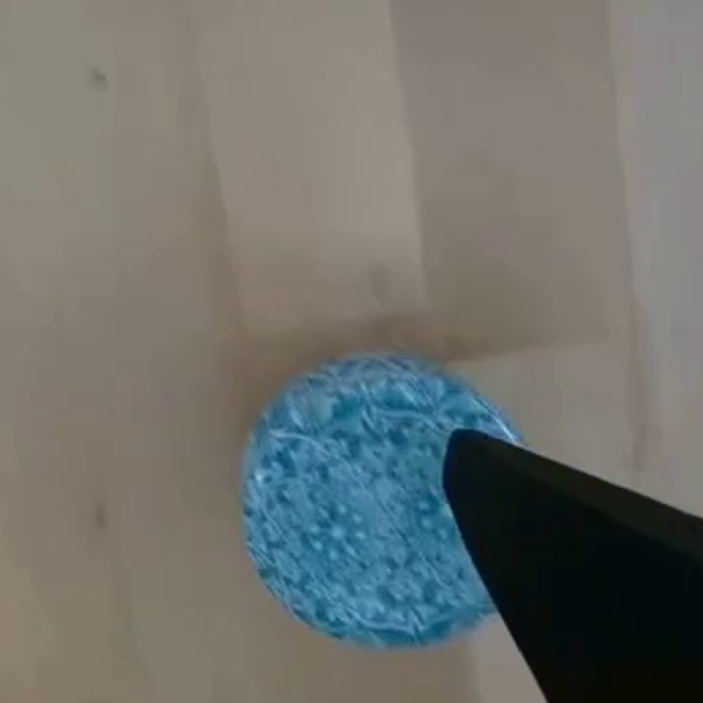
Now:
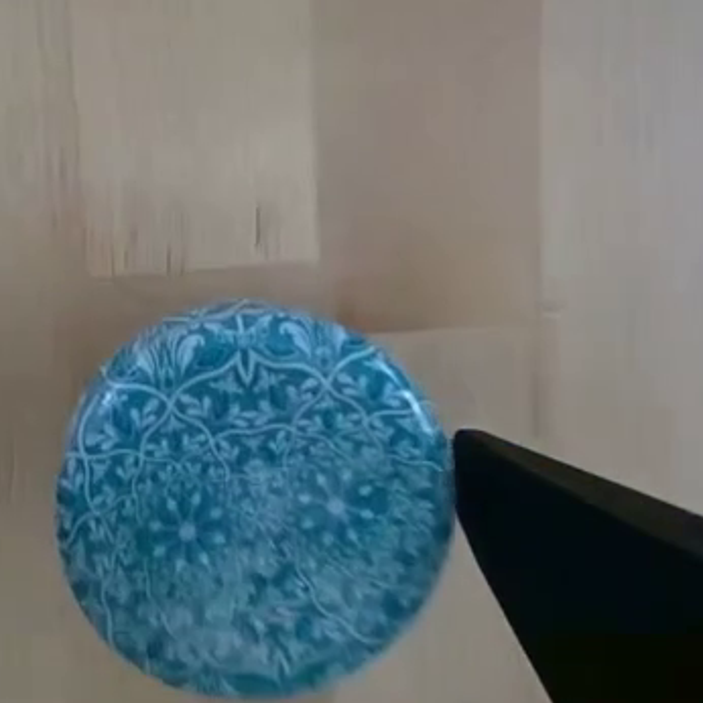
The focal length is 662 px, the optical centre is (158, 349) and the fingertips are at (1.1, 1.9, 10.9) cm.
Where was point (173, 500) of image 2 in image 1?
[325, 511]
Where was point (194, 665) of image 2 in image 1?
[349, 623]
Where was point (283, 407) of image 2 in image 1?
[400, 442]
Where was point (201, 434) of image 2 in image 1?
[341, 465]
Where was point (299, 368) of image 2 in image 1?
[410, 415]
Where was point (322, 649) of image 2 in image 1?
[445, 611]
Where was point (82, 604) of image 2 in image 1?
[267, 584]
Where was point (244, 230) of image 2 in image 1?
[363, 285]
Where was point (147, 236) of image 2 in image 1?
[286, 299]
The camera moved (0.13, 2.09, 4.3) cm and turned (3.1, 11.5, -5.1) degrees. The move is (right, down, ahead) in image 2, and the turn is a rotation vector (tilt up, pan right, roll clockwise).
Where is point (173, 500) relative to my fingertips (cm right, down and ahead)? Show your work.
Same point in image 1: (325, 511)
Lens distortion: small
With the camera's turn undone = (325, 511) rotated by (-3.1, -11.5, 5.1) degrees = (174, 553)
Disparity in y = 553 - 500 = 53 px
Pixels from centre = 553 - 349 = 204 px
Depth = (focal length · move down - pixels from centre · move ahead) / disparity = (662 · 2.09 - 204 · 4.3) / 53 = (1383.58 - 877.2) / 53 = 506.38 / 53 = 9.6 cm
Right of the camera = (x - centre x) · depth / focal length = (173 - 158) · 9.6 / 662 = 0.2 cm
Down from the camera = (y - centre y) · depth / focal length = (500 - 349) · 9.6 / 662 = 2.2 cm
Offset = (right, down, depth) - fingertips = (0.2, 2.2, 9.6) - (1.1, 1.9, 10.9) = (-0.9, 0.3, -1.3) cm
Between the fingers? yes
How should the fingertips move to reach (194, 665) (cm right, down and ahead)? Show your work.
Same point in image 1: (349, 623)
Lens distortion: small
With the camera's turn undone = (349, 623) rotated by (-3.1, -11.5, 5.1) degrees = (188, 666)
Disparity in x = 188 - 194 = -6 px, too small to triangulate
Depth ≈ 9.9 cm
Right of the camera = (x - centre x) · depth / focal length = (194 - 158) · 9.9 / 662 = 0.5 cm
Down from the camera = (y - centre y) · depth / focal length = (665 - 349) · 9.9 / 662 = 4.7 cm
Offset = (right, down, depth) - fingertips = (0.5, 4.7, 9.9) - (1.1, 1.9, 10.9) = (-0.6, 2.8, -1.0) cm
Between the fingers? no
